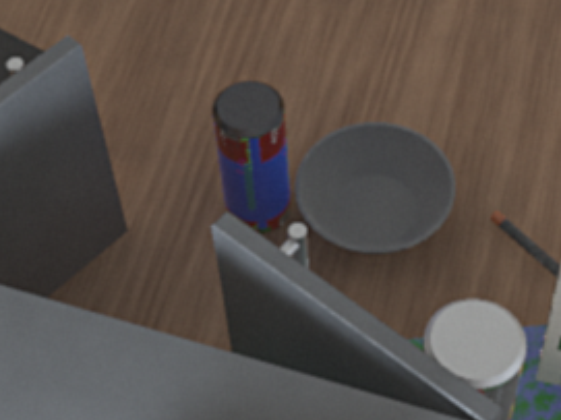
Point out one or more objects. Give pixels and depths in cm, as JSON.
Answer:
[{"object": "can", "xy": [253, 154], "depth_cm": 98.9}]

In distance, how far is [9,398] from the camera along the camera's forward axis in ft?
2.472

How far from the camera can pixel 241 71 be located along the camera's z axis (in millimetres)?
1177

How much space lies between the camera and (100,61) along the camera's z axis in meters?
1.191

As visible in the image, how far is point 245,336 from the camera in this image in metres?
0.903

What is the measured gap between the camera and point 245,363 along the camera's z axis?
75.9 centimetres

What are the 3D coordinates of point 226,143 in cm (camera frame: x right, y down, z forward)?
(-3.9, -4.8, 98.8)

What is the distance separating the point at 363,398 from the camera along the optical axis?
2.441 feet

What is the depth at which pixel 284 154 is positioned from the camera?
3.337ft

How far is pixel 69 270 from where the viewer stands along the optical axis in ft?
3.454

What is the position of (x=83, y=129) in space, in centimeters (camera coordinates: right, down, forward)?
(-13.9, -5.7, 95.7)
